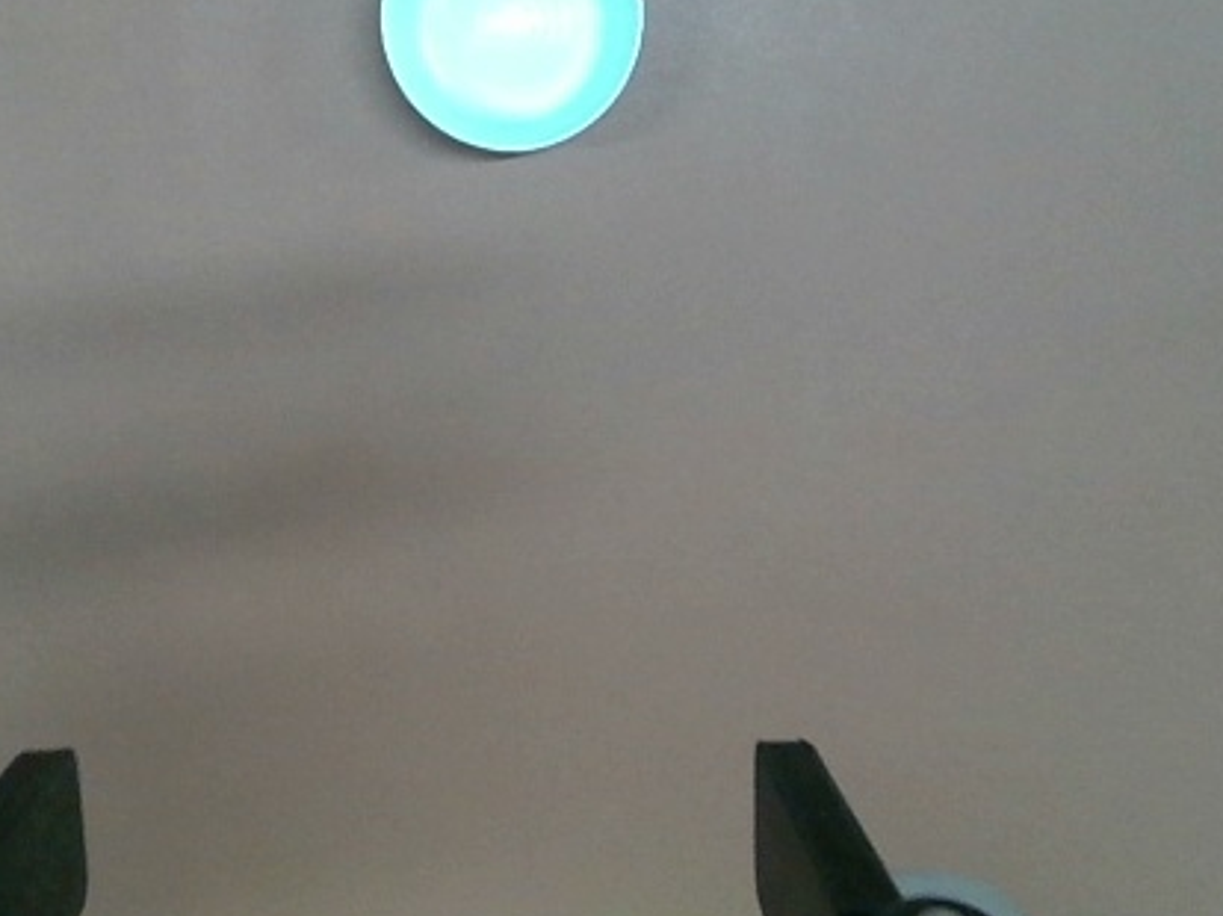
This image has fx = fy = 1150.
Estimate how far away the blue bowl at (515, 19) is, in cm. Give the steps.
Real span ≈ 12.2 cm
Edge pixels: (379, 17), (645, 17)
Span in pixels = 645 - 379 = 266 px
Distance from the camera = focal length * real span / span in pixels = 1150 * 12.2 / 266 = 52.7 cm
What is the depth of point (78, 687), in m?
0.621
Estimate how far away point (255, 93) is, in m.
0.563
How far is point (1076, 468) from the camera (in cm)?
60.7
